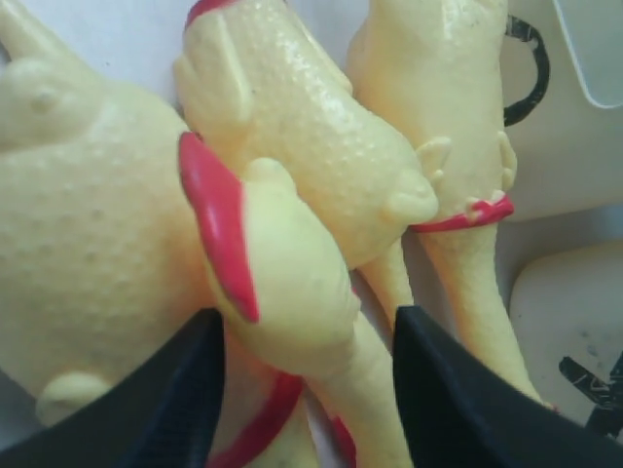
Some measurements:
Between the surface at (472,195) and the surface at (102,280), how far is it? ~17.2 centimeters
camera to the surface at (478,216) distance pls ~22.8 centimeters
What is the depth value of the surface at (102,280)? ~11.6 centimeters
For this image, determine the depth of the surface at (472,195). ~22.9 centimeters
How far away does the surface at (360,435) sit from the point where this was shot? ~16.2 centimeters
